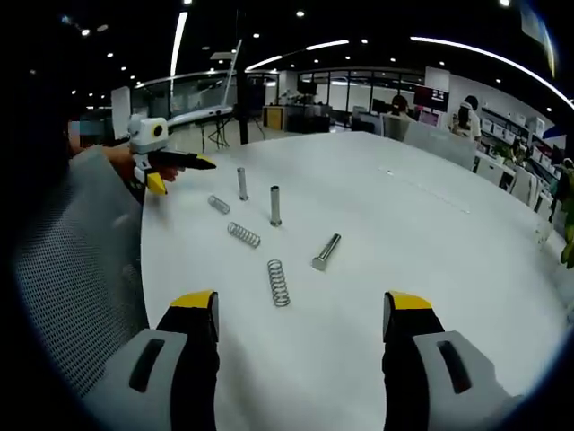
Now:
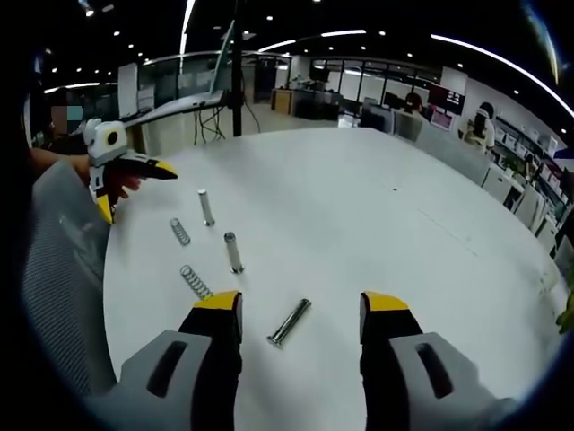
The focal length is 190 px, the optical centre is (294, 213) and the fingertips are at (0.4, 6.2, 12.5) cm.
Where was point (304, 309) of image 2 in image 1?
[336, 240]
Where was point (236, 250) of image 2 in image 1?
[278, 202]
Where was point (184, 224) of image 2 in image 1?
[221, 202]
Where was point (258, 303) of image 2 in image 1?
[299, 242]
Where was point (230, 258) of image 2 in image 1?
[273, 209]
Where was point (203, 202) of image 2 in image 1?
[240, 179]
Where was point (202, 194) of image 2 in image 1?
[240, 170]
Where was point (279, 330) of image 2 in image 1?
[323, 252]
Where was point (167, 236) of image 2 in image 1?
[206, 211]
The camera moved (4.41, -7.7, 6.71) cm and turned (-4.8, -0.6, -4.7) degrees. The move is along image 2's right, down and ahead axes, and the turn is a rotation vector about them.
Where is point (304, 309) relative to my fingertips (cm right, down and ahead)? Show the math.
Same point in image 1: (336, 240)
Lens distortion: too large to triangulate
Depth by eye ≈ 17.4 cm
Right of the camera ≈ 1.0 cm
Down from the camera ≈ 9.7 cm
From the fingertips = (right, down, depth) − fingertips = (1.0, 9.7, 17.4) − (0.4, 6.2, 12.5) = (0.6, 3.5, 4.9) cm
If I closed now, would that point be between the fingertips? no
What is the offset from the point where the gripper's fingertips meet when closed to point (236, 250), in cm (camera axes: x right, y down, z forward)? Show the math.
Same point in image 1: (278, 202)
Lens distortion: small
Without the rotation = (278, 202) rotated by (4.8, 0.6, 4.7) degrees = (281, 185)
Disparity in y = 185 − 250 = -65 px
Pixels from centre = 185 − 213 = -28 px
Depth = (focal length × move down − pixels from centre × move ahead) ÷ disparity = (190 × (-7.7) − (-28) × 6.71) ÷ (-65) = (-1463 − (-187.88)) ÷ (-65) = -1275.12 ÷ (-65) = 19.6 cm
Right of the camera ≈ -6.2 cm
Down from the camera ≈ 4.0 cm
From the fingertips = (right, down, depth) − fingertips = (-6.2, 4.0, 19.6) − (0.4, 6.2, 12.5) = (-6.6, -2.2, 7.1) cm
If I closed now, would that point be between the fingertips? no
